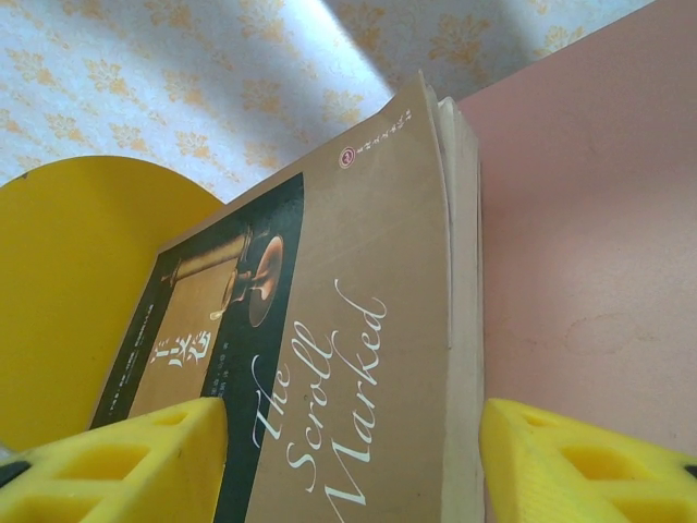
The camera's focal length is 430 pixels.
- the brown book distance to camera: 13.8 centimeters.
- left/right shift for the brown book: 1.1 centimeters to the left.
